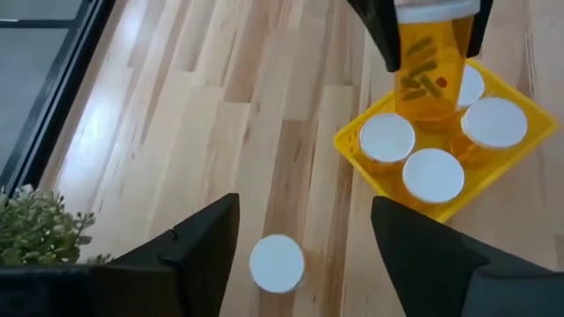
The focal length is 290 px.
[request] For my lab report, what is the width of the sixth bottle at (x=278, y=263)?
[A] 9.7 centimetres
[B] 4.5 centimetres
[reply] B
